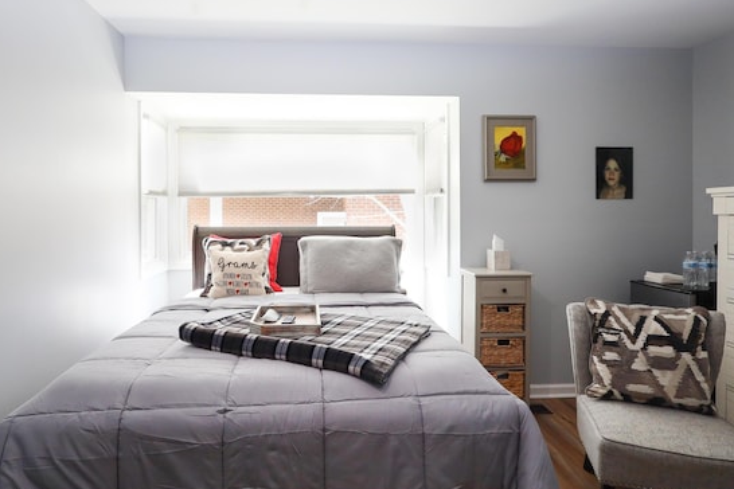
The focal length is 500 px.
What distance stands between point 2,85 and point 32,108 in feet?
0.72

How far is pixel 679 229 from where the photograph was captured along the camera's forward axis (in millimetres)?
3698

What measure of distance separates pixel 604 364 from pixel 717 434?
448 millimetres

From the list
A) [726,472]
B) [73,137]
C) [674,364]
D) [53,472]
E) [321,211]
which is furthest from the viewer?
[321,211]

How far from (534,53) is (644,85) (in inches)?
33.1

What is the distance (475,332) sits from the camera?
3.23 metres

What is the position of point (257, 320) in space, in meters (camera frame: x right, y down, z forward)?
(-0.50, 0.35, 2.27)

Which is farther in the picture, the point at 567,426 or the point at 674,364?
the point at 567,426

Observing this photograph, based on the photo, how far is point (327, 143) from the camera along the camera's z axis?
4355 millimetres

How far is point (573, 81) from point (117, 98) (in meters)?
3.14

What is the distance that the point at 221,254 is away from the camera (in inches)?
134

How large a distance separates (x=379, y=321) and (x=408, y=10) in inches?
73.2

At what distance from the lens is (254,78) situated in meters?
3.37

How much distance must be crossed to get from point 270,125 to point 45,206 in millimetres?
2204

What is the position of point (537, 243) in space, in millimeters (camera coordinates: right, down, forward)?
(1206, -5, 3600)

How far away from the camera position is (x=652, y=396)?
6.95ft

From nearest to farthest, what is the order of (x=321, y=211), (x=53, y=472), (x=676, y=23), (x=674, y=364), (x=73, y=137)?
(x=53, y=472), (x=674, y=364), (x=73, y=137), (x=676, y=23), (x=321, y=211)

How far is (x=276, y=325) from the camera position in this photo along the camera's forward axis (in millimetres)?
2112

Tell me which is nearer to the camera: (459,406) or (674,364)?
(459,406)

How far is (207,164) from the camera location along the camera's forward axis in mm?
4261

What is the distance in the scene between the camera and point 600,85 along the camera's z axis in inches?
142

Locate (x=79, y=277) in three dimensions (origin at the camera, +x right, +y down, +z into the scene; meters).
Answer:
(-1.61, 0.19, 2.74)

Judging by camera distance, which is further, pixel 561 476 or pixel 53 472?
pixel 561 476
